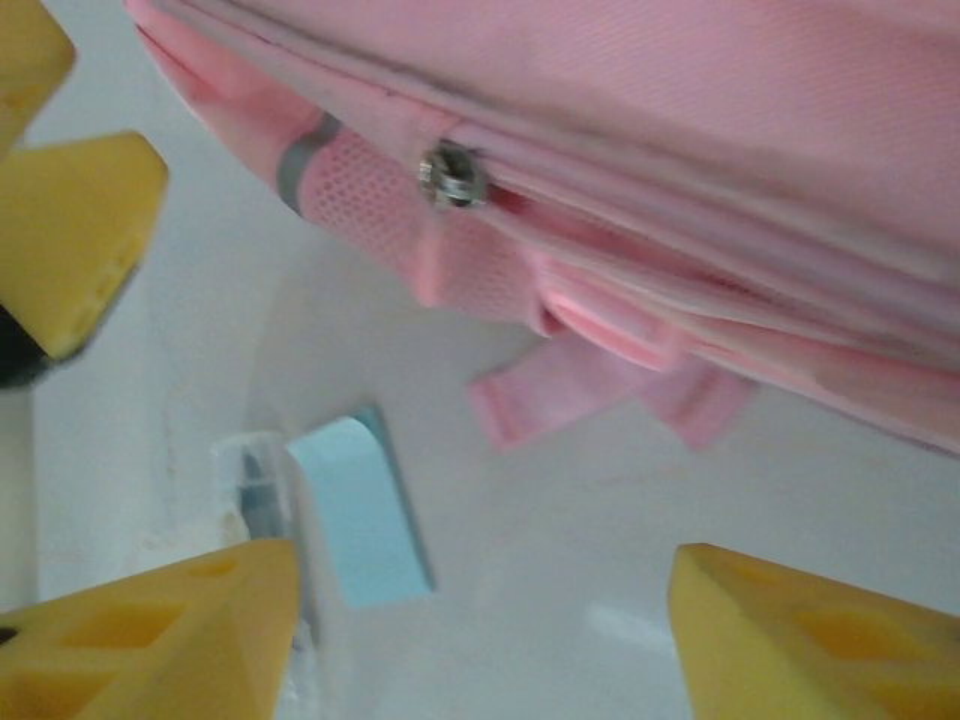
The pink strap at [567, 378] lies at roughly 19 cm from the camera.
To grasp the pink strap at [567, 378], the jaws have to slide right.
